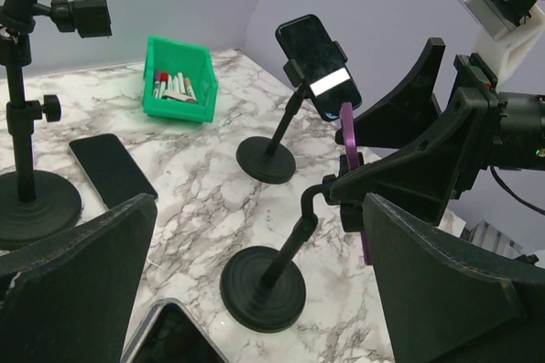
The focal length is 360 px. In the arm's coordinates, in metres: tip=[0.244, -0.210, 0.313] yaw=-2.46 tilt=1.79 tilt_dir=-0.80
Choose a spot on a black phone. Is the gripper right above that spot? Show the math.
Black phone: at (168, 342)
Going straight down, the gripper lands at: (183, 359)
Error right in the image ≈ -0.012 m
Error up in the image ≈ 0.004 m
Image right, in the arm's axes = (cos(yaw), sin(yaw)) = (cos(-2.46), sin(-2.46)) = (-0.777, -0.630)
Image up, in the arm's axes = (-sin(yaw), cos(yaw)) = (0.630, -0.777)
Move = error right × image right + error up × image up = -0.012 × (-0.777, -0.630) + 0.004 × (0.630, -0.777) = (0.012, 0.004) m
Goal = tip + move = (0.244, -0.210) + (0.012, 0.004) = (0.256, -0.206) m
Distance to move = √(0.012² + 0.004²) = 0.013 m
Lined up (within 0.02 m)? 0.013 < 0.02, so yes
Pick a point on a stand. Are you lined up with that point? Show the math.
Stand: at (263, 287)
Going straight down, the gripper lands at: (183, 359)
Error right in the image ≈ 0.096 m
Error up in the image ≈ 0.155 m
Image right, in the arm's axes = (cos(yaw), sin(yaw)) = (cos(-2.46), sin(-2.46)) = (-0.777, -0.630)
Image up, in the arm's axes = (-sin(yaw), cos(yaw)) = (0.630, -0.777)
Move = error right × image right + error up × image up = 0.096 × (-0.777, -0.630) + 0.155 × (0.630, -0.777) = (0.023, -0.181) m
Goal = tip + move = (0.244, -0.210) + (0.023, -0.181) = (0.267, -0.391) m
Distance to move = √(0.023² + (-0.181)²) = 0.182 m
Lined up (within 0.02 m)? 0.182 ≥ 0.02, so no
